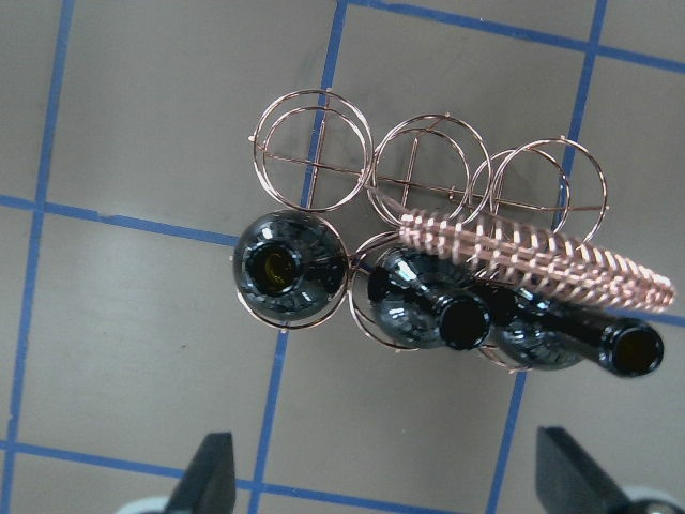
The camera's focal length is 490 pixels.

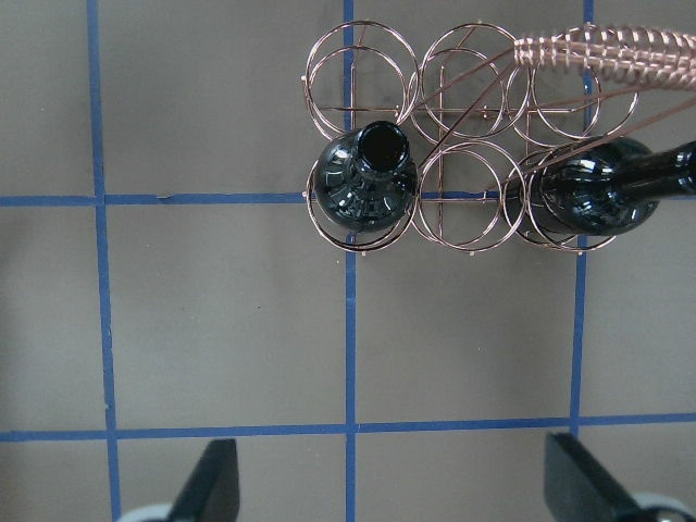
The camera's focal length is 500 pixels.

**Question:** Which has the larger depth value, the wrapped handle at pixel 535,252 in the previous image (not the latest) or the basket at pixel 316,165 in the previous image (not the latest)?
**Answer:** The basket

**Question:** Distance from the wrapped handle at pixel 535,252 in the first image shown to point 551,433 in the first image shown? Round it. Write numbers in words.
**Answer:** Five centimetres

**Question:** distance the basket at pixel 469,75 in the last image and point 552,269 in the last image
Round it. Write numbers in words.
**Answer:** Twenty-one centimetres

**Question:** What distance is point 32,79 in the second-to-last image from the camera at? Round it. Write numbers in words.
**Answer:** Forty-five centimetres

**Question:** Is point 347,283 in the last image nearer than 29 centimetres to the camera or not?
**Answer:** No

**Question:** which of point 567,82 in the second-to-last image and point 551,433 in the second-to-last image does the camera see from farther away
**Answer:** Point 567,82 in the second-to-last image

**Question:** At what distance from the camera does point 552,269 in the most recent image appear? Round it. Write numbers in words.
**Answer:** Fifty-two centimetres

